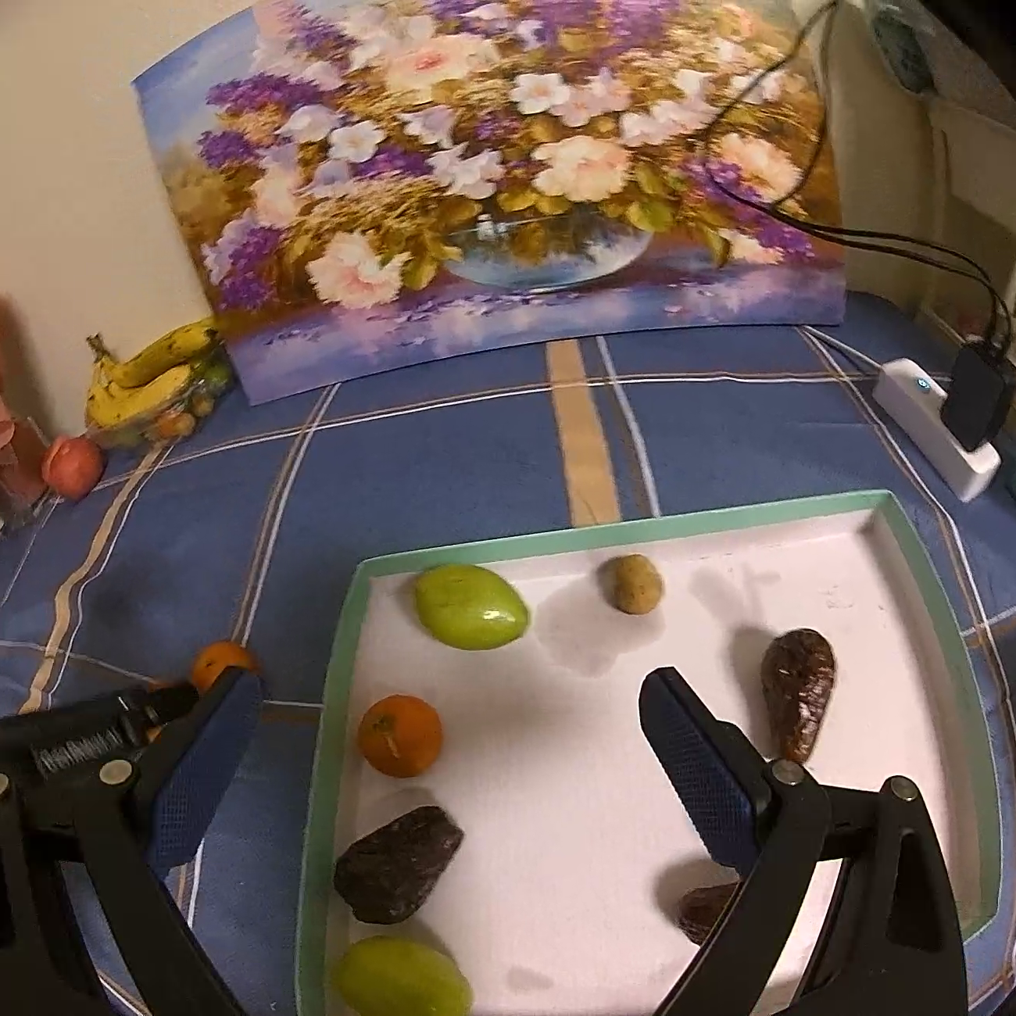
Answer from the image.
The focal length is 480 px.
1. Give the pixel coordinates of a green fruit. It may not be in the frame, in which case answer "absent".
(470, 606)
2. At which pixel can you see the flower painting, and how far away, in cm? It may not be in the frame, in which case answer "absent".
(496, 180), 29.0 cm
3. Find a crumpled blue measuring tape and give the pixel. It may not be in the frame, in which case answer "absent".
absent
